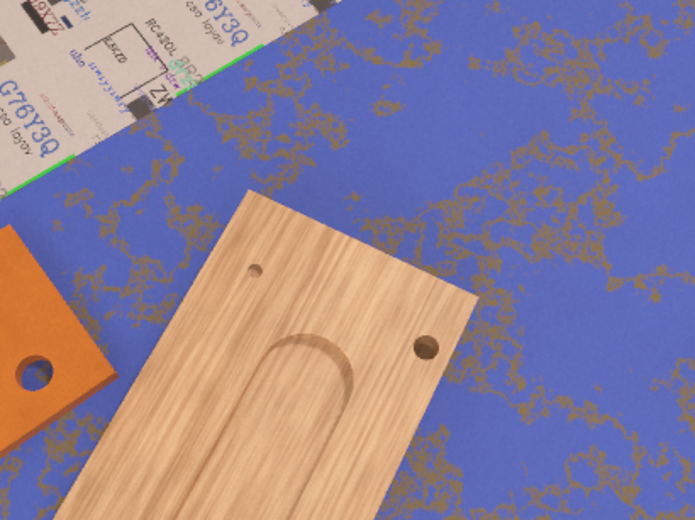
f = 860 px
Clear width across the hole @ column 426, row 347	0.5 in
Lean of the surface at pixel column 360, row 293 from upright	90°
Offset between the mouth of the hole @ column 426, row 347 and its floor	0.6 in
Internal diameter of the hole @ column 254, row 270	0.3 in
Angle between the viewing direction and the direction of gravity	23°
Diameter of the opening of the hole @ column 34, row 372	0.7 in
